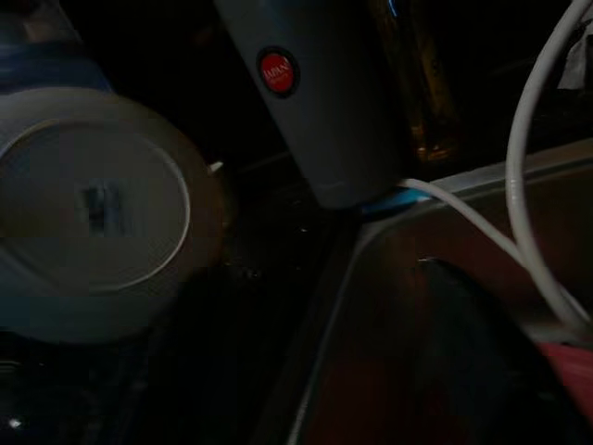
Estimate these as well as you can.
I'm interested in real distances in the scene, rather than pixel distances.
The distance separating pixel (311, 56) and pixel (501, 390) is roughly 13.0 in.
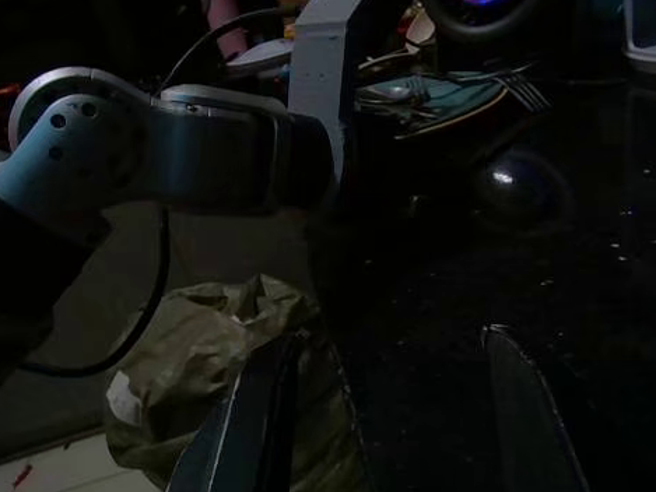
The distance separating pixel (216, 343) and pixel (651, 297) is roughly 42.7 in.
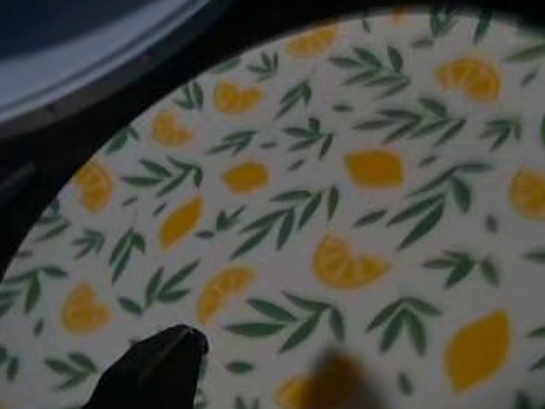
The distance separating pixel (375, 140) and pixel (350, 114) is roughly 0.7 in.
